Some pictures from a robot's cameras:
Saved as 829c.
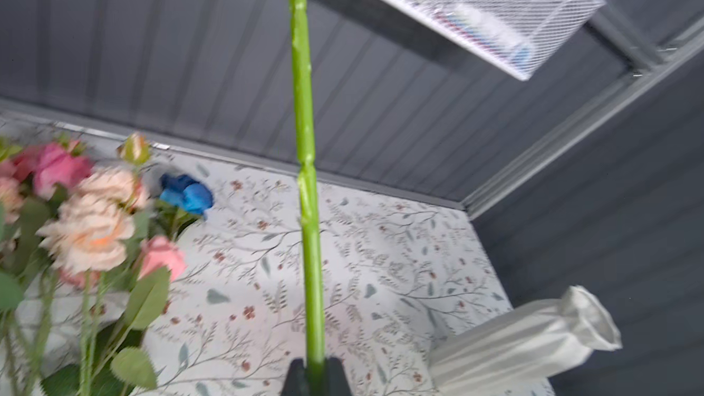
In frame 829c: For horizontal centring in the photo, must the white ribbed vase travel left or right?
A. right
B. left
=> B. left
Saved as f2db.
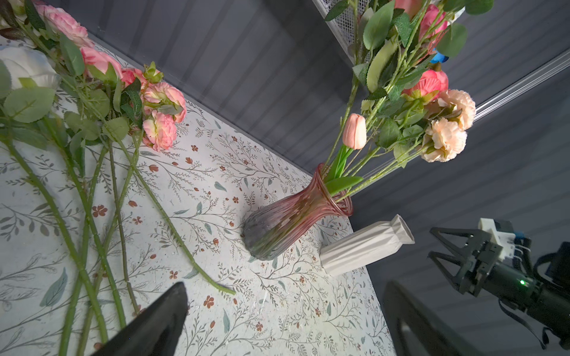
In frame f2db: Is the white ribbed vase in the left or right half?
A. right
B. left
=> A. right
